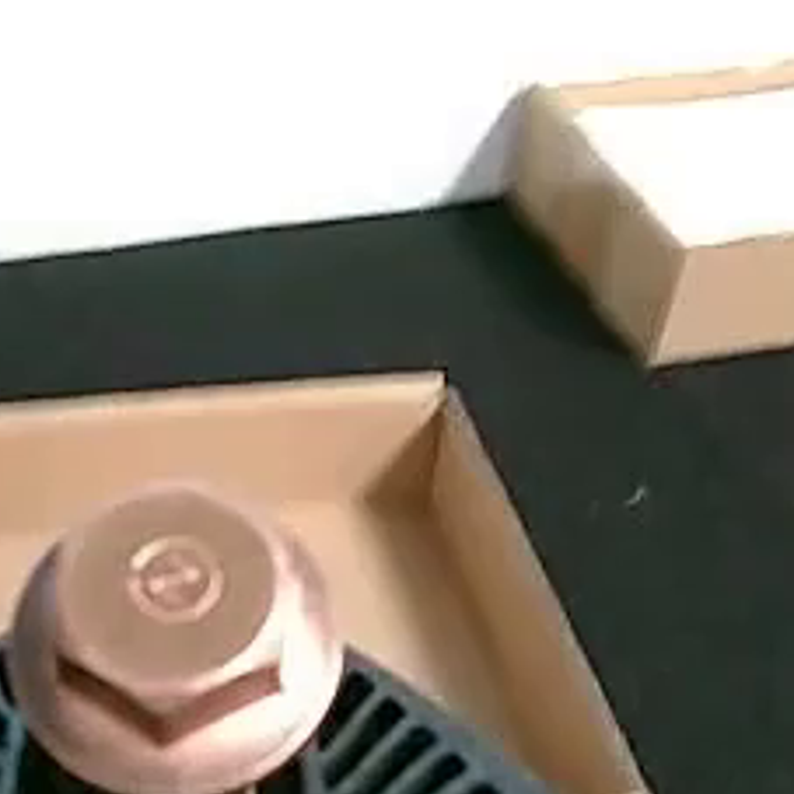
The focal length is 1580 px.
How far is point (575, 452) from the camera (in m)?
0.49
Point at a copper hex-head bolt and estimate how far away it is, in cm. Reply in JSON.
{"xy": [176, 652], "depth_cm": 10.0}
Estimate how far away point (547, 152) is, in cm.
54.9
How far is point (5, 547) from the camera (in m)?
0.42
